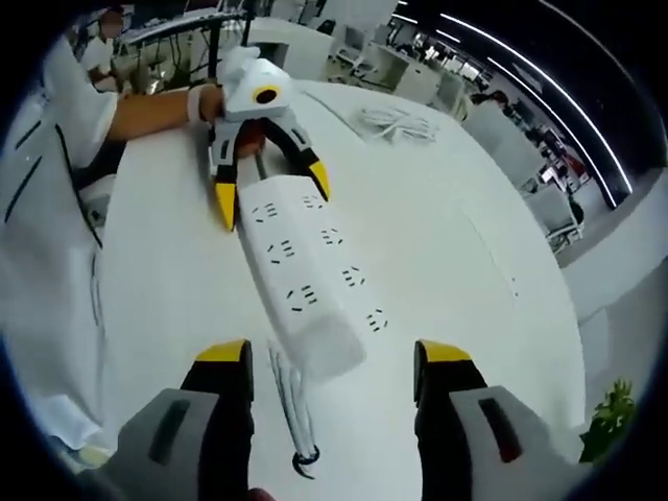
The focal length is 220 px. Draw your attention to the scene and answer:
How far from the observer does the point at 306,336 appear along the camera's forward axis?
0.609 feet

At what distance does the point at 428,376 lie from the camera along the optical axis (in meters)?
0.072

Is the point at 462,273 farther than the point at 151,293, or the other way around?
the point at 462,273

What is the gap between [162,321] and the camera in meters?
0.152

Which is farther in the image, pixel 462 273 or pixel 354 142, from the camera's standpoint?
pixel 354 142

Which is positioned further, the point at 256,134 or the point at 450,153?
the point at 450,153

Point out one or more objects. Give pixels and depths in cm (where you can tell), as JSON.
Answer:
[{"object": "white cable", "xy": [291, 418]}, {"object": "bench", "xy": [449, 240], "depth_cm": 32.8}]

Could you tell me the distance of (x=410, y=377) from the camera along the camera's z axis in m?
0.201

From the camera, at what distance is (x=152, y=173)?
0.710 feet

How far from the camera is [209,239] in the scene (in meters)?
0.207

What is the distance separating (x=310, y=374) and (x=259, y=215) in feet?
0.531

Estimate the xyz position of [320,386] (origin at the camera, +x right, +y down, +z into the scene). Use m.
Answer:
(-0.012, 0.126, 0.173)

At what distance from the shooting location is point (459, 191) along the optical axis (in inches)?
16.97

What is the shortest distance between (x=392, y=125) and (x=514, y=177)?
872mm

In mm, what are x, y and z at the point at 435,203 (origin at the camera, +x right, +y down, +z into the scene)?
(186, -84, 366)

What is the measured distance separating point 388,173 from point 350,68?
9.794 feet

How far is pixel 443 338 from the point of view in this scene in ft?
0.774

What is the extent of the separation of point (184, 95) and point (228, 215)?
237 mm
